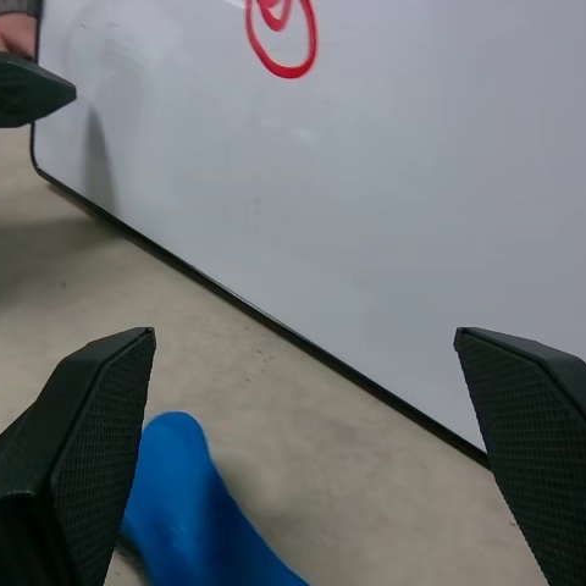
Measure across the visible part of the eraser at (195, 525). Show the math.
Real size ≈ 2.6 cm
Opposite edges: (144, 560), (233, 500)
Size in pixels = sqrt((233 - 144)^2 + (560 - 500)^2) = 107 px
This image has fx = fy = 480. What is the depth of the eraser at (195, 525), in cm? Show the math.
Depth = focal length * real size / size in pixels = 480 * 2.6 / 107 = 11.7 cm
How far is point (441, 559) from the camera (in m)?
0.141
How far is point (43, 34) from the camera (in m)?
0.243
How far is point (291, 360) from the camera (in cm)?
20.1
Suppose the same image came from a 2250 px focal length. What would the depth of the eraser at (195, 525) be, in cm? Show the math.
Depth = focal length * real size / size in pixels = 2250 * 2.6 / 107 = 54.7 cm
